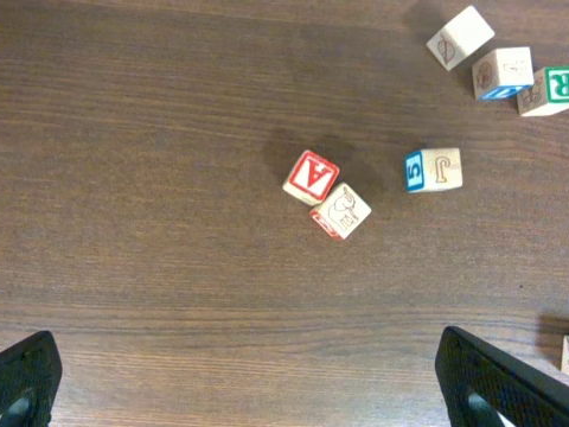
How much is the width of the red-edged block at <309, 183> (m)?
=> 0.031
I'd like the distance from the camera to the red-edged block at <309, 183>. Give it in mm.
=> 286
